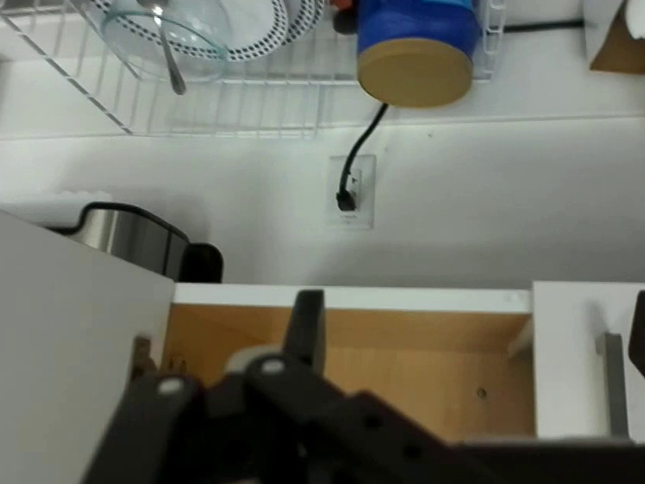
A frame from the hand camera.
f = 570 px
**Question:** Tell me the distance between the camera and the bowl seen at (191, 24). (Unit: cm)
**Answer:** ~75 centimeters

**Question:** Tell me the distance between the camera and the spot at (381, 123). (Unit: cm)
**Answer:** ~86 centimeters

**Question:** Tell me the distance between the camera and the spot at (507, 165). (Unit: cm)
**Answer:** ~80 centimeters

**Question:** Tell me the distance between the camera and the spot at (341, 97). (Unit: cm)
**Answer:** ~88 centimeters

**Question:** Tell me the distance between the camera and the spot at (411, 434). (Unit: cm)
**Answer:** ~9 centimeters

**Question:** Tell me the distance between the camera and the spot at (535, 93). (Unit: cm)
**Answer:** ~82 centimeters

